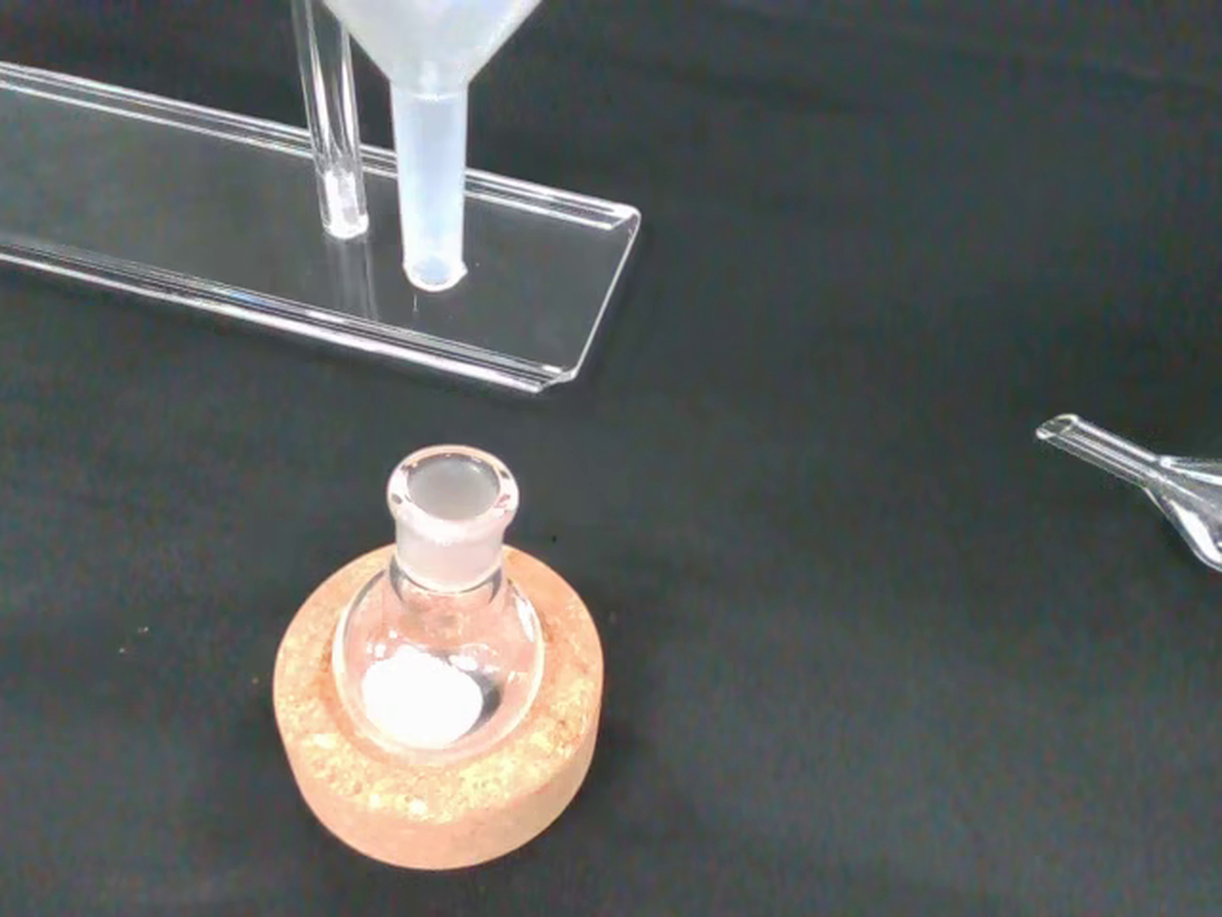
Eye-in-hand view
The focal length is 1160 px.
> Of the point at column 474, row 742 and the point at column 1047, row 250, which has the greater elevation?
the point at column 474, row 742
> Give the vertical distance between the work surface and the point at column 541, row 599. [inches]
1.3 inches
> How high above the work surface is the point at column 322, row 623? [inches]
1.3 inches
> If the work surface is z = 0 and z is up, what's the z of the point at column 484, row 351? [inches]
0.0 inches
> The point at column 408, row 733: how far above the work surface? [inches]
1.4 inches
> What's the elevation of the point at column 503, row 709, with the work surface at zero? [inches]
1.4 inches
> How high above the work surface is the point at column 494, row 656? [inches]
1.8 inches
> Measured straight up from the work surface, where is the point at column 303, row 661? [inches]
1.2 inches
